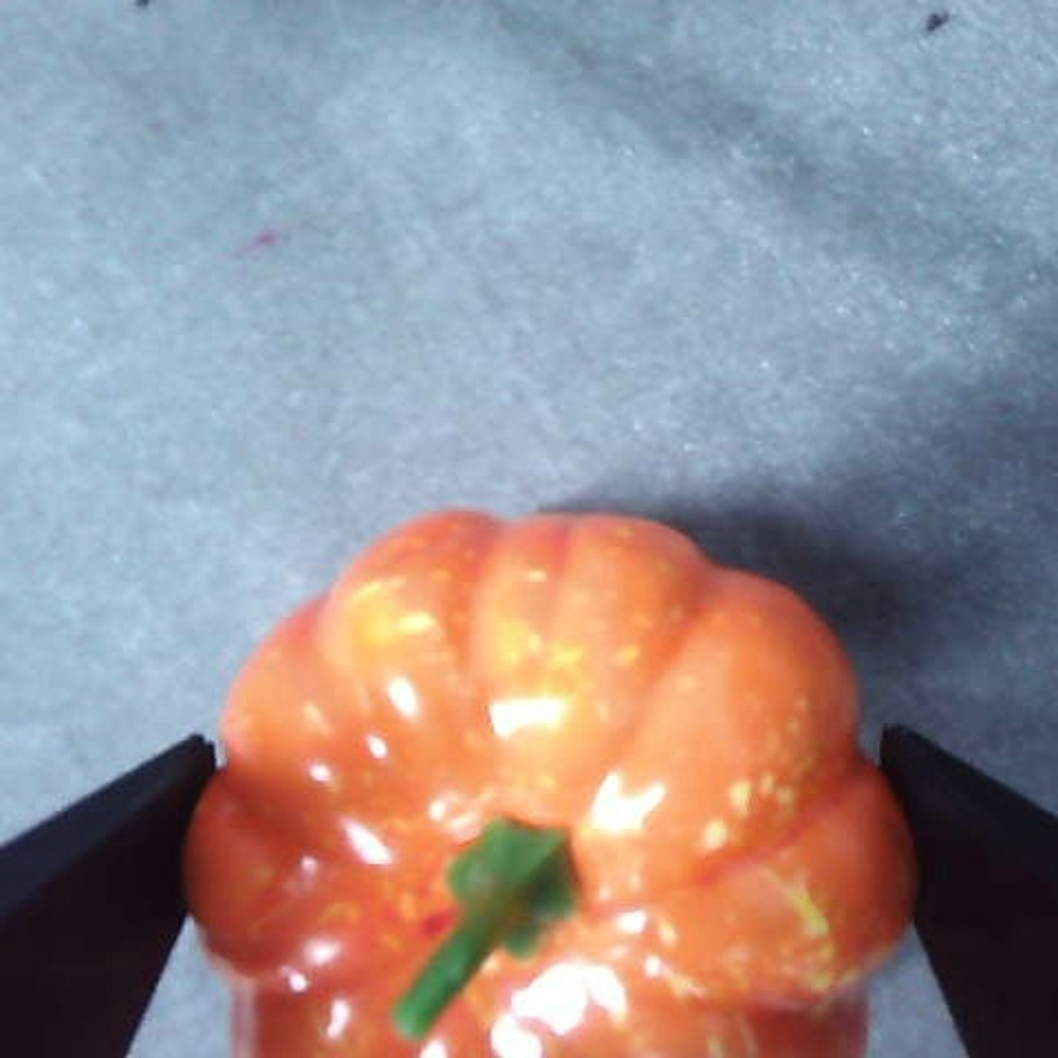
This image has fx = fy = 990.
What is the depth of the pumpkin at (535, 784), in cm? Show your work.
Real size: about 7.1 cm
Edges: (208, 784), (884, 784)
Size in the image = 884 - 208 = 676 px
Distance = focal length * real size / size in the image = 990 * 7.1 / 676 = 10.4 cm
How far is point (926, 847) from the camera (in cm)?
10.6
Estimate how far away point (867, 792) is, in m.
0.101
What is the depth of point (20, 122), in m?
0.160
